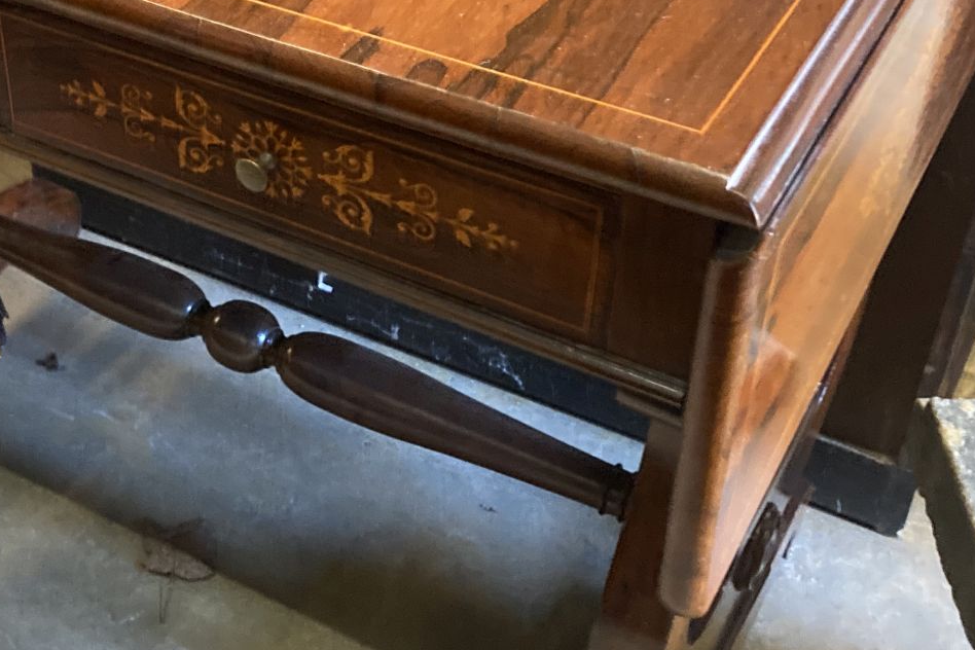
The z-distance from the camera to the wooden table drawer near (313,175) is 47 inches.
